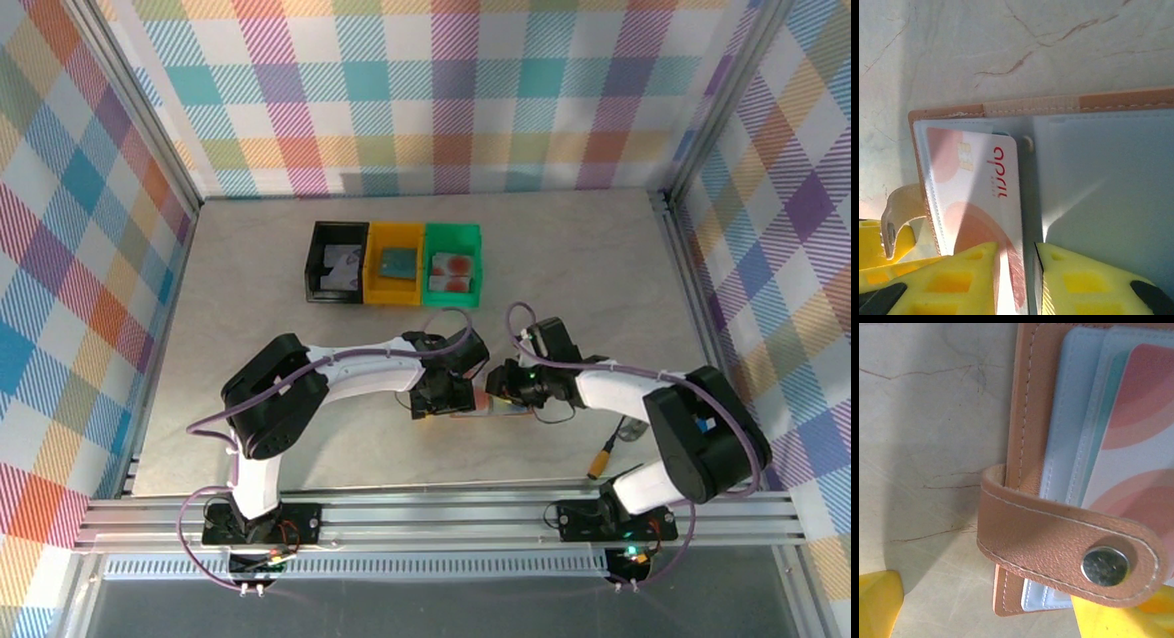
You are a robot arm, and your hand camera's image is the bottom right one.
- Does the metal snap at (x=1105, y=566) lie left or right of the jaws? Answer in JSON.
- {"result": "right"}
